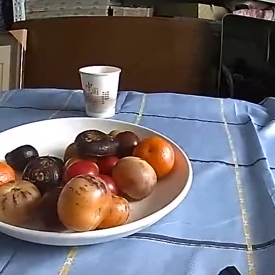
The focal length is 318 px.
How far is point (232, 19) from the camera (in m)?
1.02
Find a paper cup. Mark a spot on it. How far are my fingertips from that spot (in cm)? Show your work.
Where the fingertips would meet: at (93, 269), depth ≈ 12.9 cm
Paper cup: at (99, 92), depth ≈ 53.3 cm
Ahead = object depth - fingertip depth = 53.3 - 12.9 = 40.4 cm
Right of the fingertips ≈ 1.5 cm
Down from the fingertips ≈ -19.1 cm
Straight-line distance = √(ahead² + right² + down²) = √(40.4² + 1.5² + (-19.1)²) = 44.7 cm
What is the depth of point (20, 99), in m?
0.66
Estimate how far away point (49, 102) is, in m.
0.65
